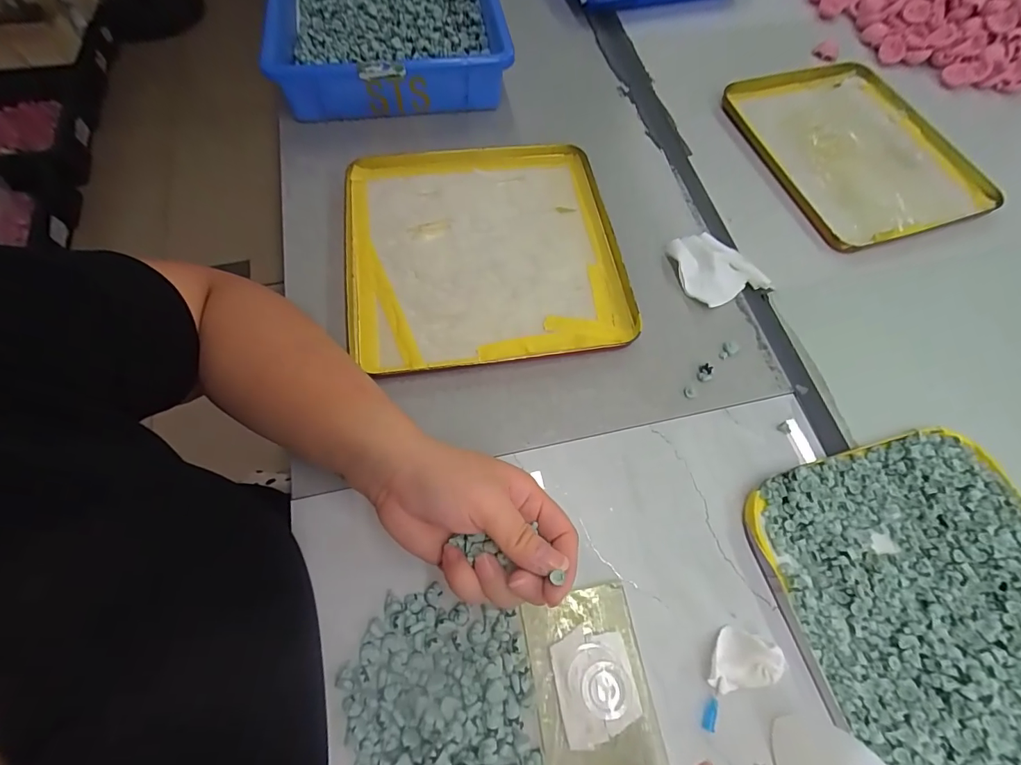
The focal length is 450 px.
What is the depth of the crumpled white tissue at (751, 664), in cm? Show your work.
Endpoints: (711, 661), (786, 661)
Actual span ~ 4.6 cm
Apparent span = 786 - 711 = 75 px
Distance from the camera = focal length * actual span / apparent span = 450 * 4.6 / 75 = 27.6 cm
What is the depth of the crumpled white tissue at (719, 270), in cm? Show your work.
Endpoints: (685, 292), (759, 268)
Actual span ~ 7.1 cm
Apparent span = sqrt((759 - 685)**2 + (292 - 268)**2) = 78 px
Distance from the camera = focal length * actual span / apparent span = 450 * 7.1 / 78 = 41.0 cm
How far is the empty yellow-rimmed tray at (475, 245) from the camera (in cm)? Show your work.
Endpoints: (345, 277), (629, 277)
Actual span ~ 26.1 cm
Apparent span = 629 - 345 = 284 px
Distance from the camera = focal length * actual span / apparent span = 450 * 26.1 / 284 = 41.4 cm
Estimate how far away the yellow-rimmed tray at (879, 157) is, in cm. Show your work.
Endpoints: (725, 91), (1003, 202)
Actual span ~ 32.1 cm
Apparent span = sqrt((1003 - 725)**2 + (202 - 91)**2) = 299 px
Distance from the camera = focal length * actual span / apparent span = 450 * 32.1 / 299 = 48.3 cm
